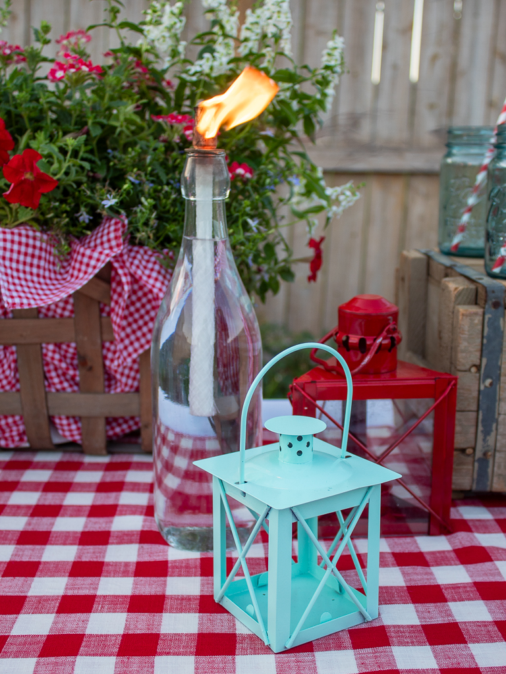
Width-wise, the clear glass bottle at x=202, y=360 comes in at eighty-two millimetres.
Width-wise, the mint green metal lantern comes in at one hundred ten millimetres.
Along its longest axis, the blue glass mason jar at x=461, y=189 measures one hundred twenty-three millimetres.
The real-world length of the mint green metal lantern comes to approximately two hundred millimetres.
